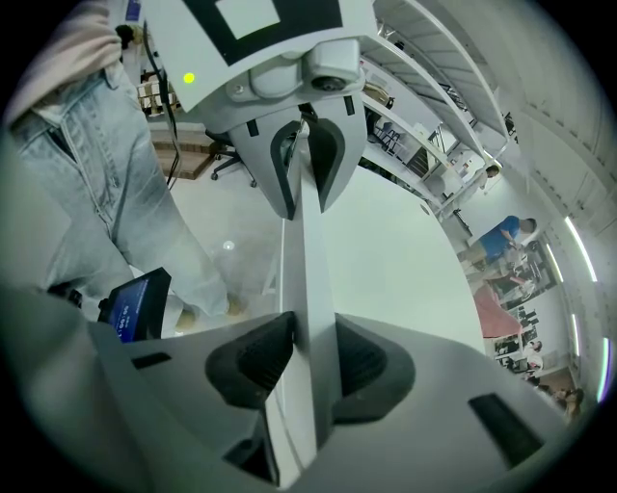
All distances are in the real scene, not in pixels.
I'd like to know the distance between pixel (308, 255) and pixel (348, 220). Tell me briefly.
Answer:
From pixel (308, 255) to pixel (348, 220) it is 20.3 cm.
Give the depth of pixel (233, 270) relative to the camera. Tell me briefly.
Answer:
The range from the camera to pixel (233, 270) is 86.5 cm.
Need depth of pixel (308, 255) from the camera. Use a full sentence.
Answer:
From where the picture was taken, pixel (308, 255) is about 11.1 cm away.
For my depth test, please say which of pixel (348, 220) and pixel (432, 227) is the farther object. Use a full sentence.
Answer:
Between pixel (348, 220) and pixel (432, 227), the object deeper in the scene is pixel (432, 227).
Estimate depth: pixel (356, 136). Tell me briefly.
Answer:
The scene depth at pixel (356, 136) is 9.5 cm.
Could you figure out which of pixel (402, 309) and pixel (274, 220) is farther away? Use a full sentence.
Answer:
Measured from the camera, the farther of pixel (402, 309) and pixel (274, 220) is pixel (274, 220).
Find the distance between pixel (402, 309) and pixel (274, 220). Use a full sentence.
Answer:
The vector from pixel (402, 309) to pixel (274, 220) has a length of 111.9 cm.
